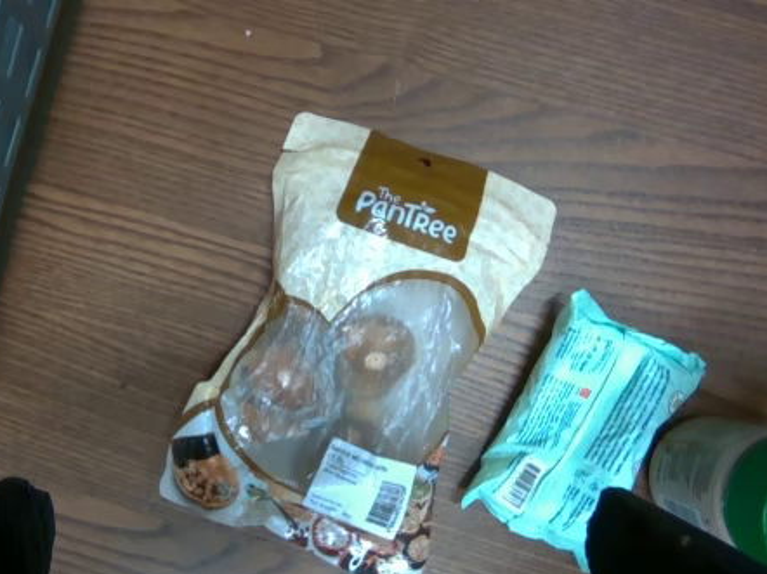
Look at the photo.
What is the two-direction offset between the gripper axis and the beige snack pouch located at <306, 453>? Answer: Left 0.1 in and down 4.4 in
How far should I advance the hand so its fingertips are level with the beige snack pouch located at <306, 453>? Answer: 5.9 in
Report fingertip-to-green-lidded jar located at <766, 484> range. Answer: 9.0 in
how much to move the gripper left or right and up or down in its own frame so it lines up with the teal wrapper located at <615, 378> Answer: Right 6.0 in and down 3.2 in
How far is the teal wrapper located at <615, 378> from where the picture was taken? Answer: 11.1 in
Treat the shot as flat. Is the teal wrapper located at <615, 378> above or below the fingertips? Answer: Above
